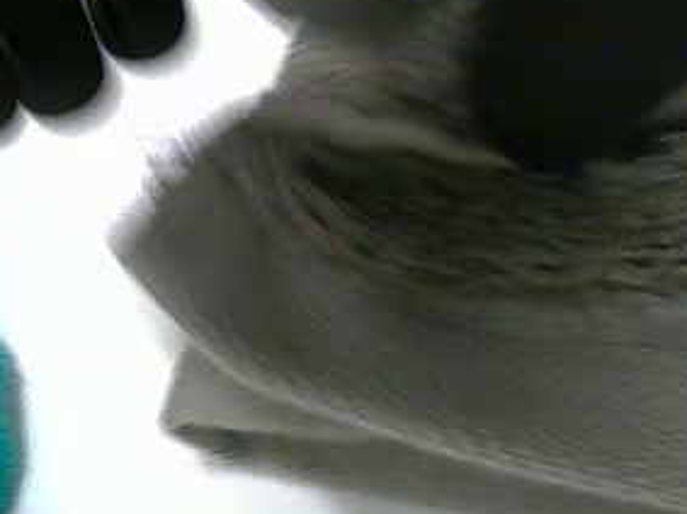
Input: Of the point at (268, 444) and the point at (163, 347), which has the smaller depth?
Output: point at (268, 444)
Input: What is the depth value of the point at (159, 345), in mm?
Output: 224
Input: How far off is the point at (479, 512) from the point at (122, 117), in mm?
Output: 192
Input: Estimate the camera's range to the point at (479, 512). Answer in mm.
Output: 154
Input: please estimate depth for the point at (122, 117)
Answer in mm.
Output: 301
